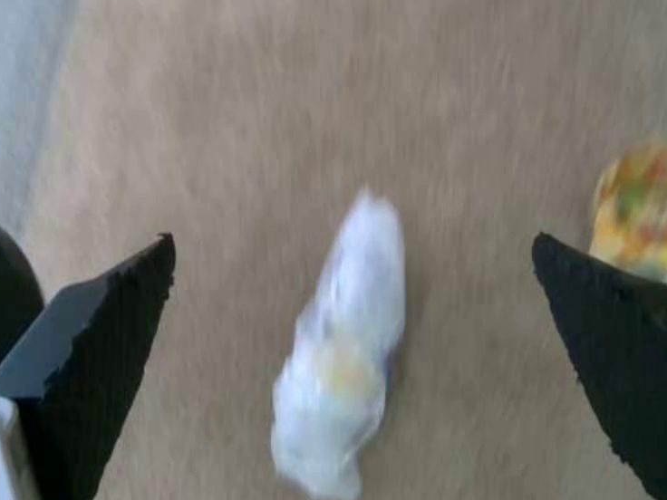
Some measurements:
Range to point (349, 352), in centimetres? approx. 25.2 centimetres
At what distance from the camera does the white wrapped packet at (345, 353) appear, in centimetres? approx. 25.2 centimetres
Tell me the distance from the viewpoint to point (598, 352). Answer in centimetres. approx. 10.0 centimetres
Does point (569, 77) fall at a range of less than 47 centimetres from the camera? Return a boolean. true
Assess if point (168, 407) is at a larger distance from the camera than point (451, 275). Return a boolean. true
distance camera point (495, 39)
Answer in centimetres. approx. 31.5 centimetres
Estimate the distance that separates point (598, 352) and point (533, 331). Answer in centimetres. approx. 17.7 centimetres
